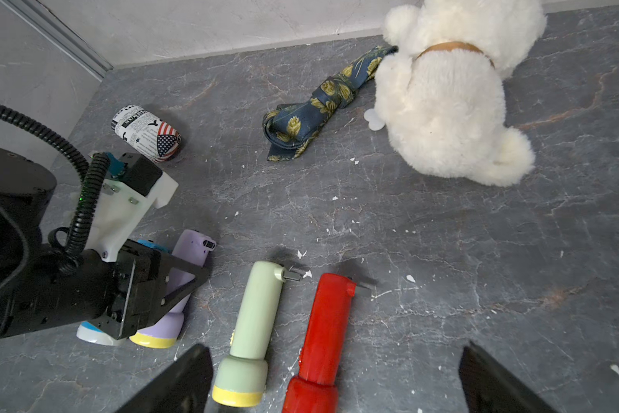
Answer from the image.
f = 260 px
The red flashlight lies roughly fifteen centimetres from the fingertips.
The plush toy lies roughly twenty-six centimetres from the fingertips.
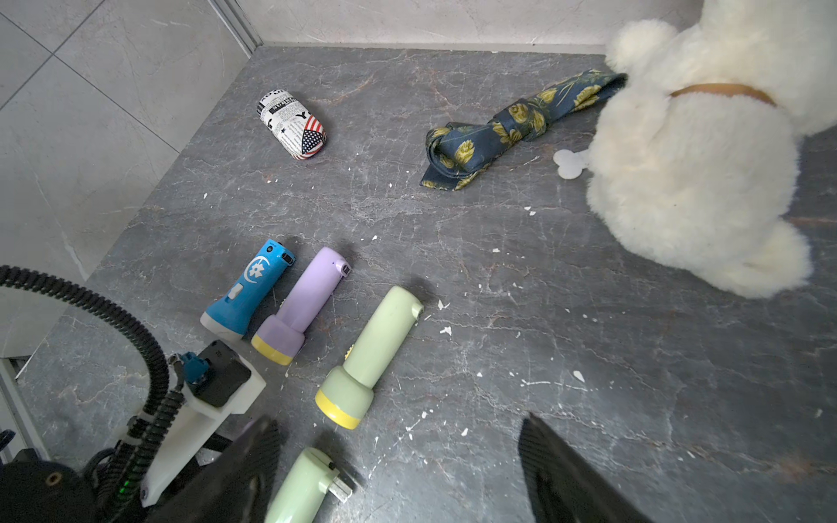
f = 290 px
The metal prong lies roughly twenty-one centimetres from the fingertips.
